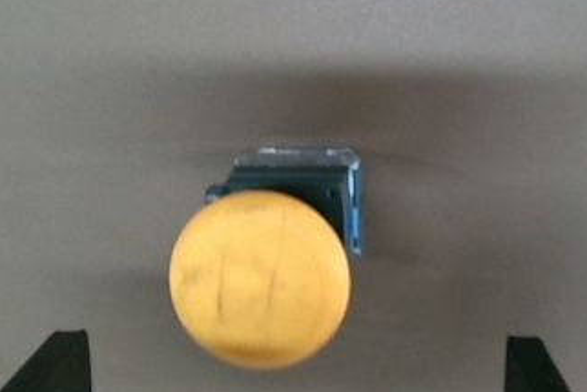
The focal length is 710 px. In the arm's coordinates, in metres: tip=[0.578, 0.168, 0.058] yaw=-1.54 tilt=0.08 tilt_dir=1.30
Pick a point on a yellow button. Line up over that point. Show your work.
Yellow button: at (259, 272)
Where the gripper would land: (304, 354)
Error right in the image ≈ -0.006 m
Error up in the image ≈ 0.025 m
Image right, in the arm's axes = (cos(yaw), sin(yaw)) = (cos(-1.54), sin(-1.54)) = (0.031, -1.000)
Image up, in the arm's axes = (-sin(yaw), cos(yaw)) = (1.000, 0.031)
Move = error right × image right + error up × image up = -0.006 × (0.031, -1.000) + 0.025 × (1.000, 0.031) = (0.025, 0.007) m
New position = tip + move = (0.578, 0.168) + (0.025, 0.007) = (0.603, 0.175) m
Length of the move = √(0.025² + 0.007²) = 0.026 m
Lined up to begin with (within 0.02 m)? 0.026 ≥ 0.02, so no
